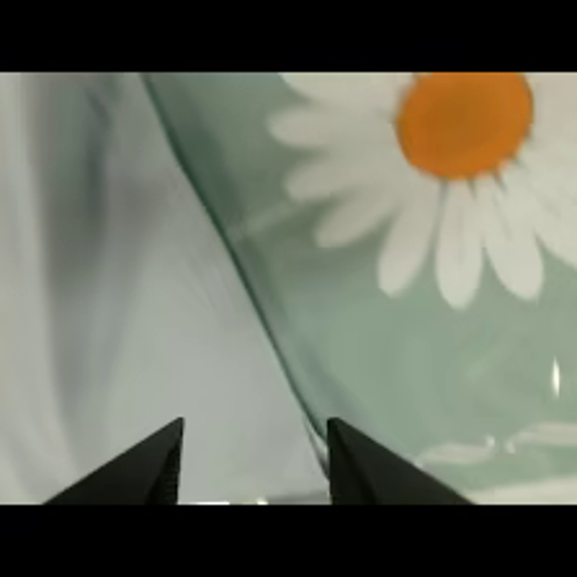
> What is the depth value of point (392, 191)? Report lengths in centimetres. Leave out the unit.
21
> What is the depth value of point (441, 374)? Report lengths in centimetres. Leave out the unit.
23
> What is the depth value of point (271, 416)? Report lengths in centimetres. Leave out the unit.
28
